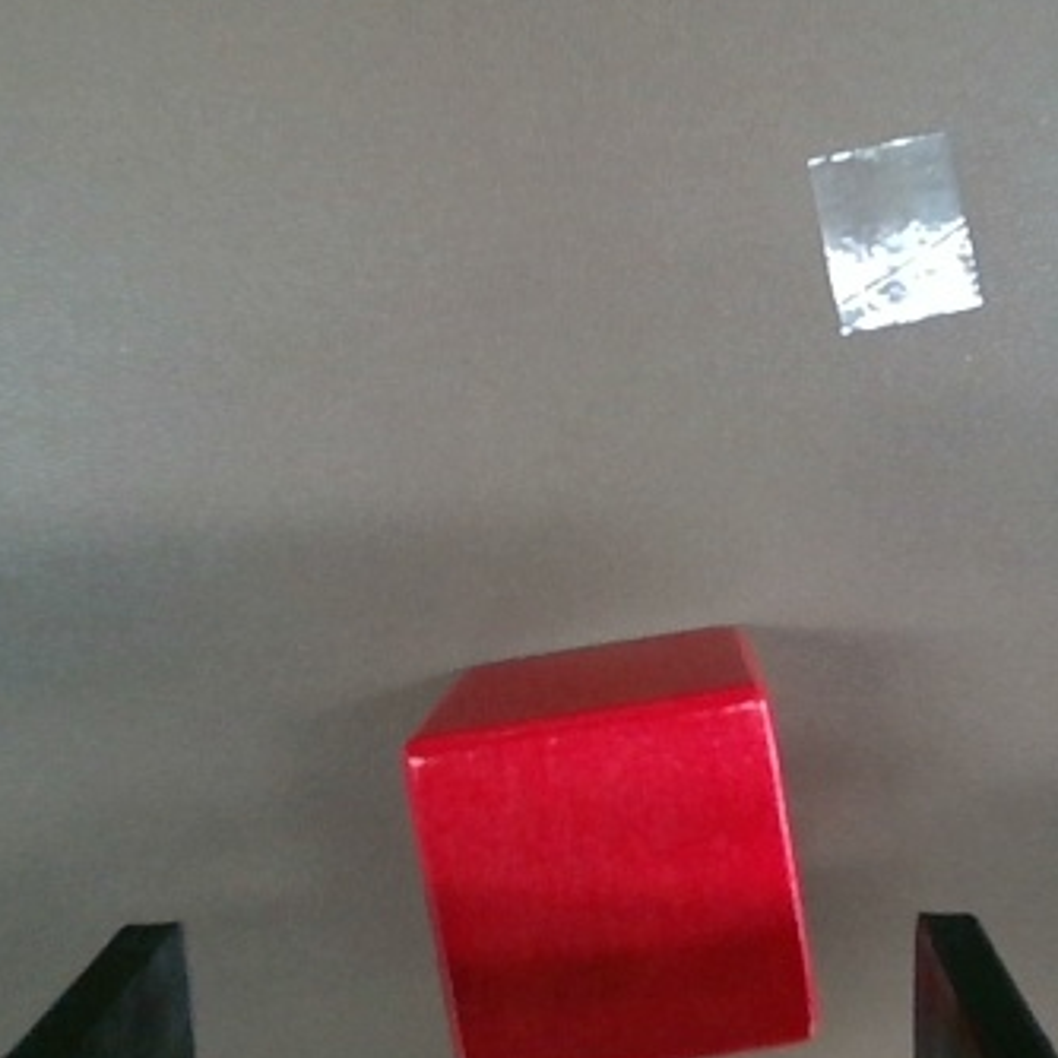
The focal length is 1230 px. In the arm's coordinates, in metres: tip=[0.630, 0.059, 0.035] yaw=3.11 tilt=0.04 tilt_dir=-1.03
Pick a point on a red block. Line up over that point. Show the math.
Red block: at (612, 850)
Going straight down, the gripper lands at: (560, 943)
Error right in the image ≈ 0.008 m
Error up in the image ≈ 0.013 m
Image right, in the arm's axes = (cos(yaw), sin(yaw)) = (cos(3.11), sin(3.11)) = (-1.000, 0.032)
Image up, in the arm's axes = (-sin(yaw), cos(yaw)) = (-0.032, -1.000)
Move = error right · image right + error up · image up = 0.008 · (-1.000, 0.032) + 0.013 · (-0.032, -1.000) = (-0.008, -0.013) m
Target = tip + move = (0.630, 0.059) + (-0.008, -0.013) = (0.622, 0.046) m
Length of the move = √((-0.008)² + (-0.013)²) = 0.015 m
Lined up already (within 0.02 m)? 0.015 < 0.02, so yes
